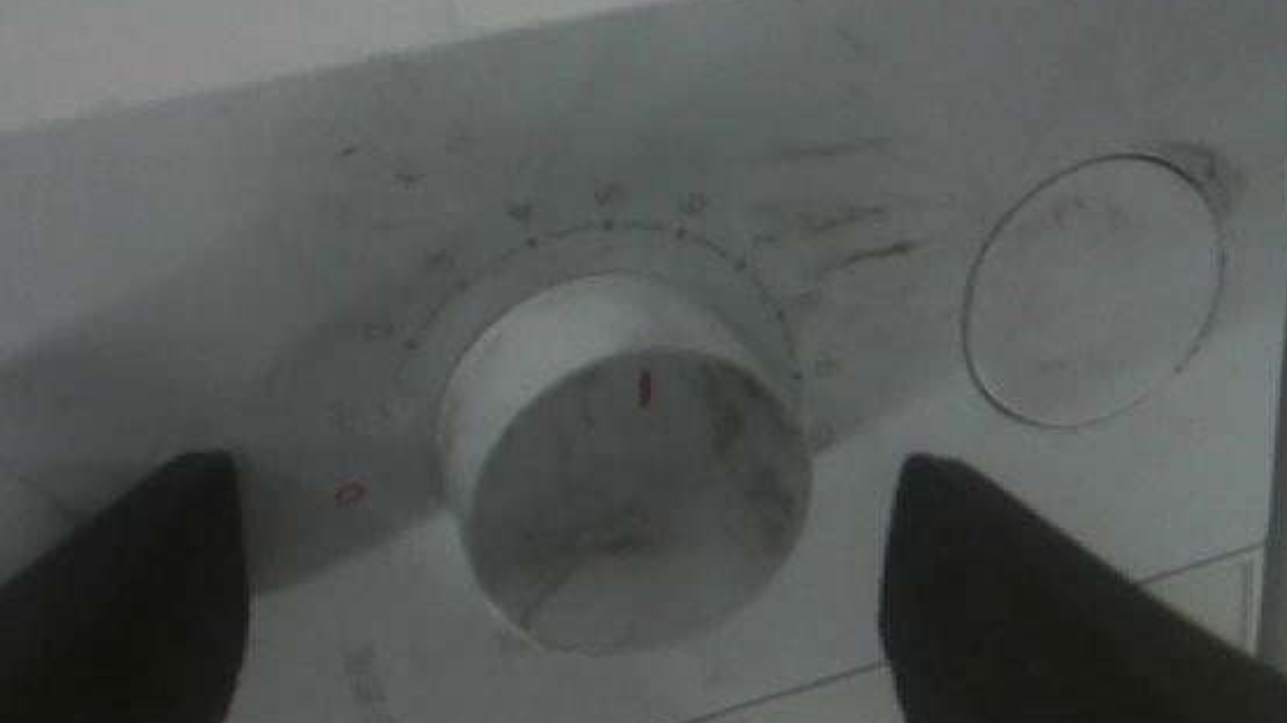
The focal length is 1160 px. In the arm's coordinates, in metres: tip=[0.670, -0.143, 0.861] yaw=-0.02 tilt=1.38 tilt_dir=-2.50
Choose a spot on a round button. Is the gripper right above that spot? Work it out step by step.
Round button: at (1093, 296)
Spot straight below the gripper: (674, 514)
Error right in the image ≈ -0.015 m (as if seen from straight overhead; perspective puts the point's pixel right of the landing spot)
Error up in the image ≈ -0.003 m
Image right, in the arm's axes = (cos(yaw), sin(yaw)) = (cos(-0.02), sin(-0.02)) = (1.000, -0.020)
Image up, in the arm's axes = (-sin(yaw), cos(yaw)) = (0.020, 1.000)
Move = error right * image right + error up * image up = -0.015 * (1.000, -0.020) + (-0.003) * (0.020, 1.000) = (-0.015, -0.003) m
Target = tip + move = (0.670, -0.143) + (-0.015, -0.003) = (0.655, -0.146) m
Length of the move = sqrt((-0.015)^2 + (-0.003)^2) = 0.015 m
Lined up (within 0.02 m)? 0.015 < 0.02, so yes
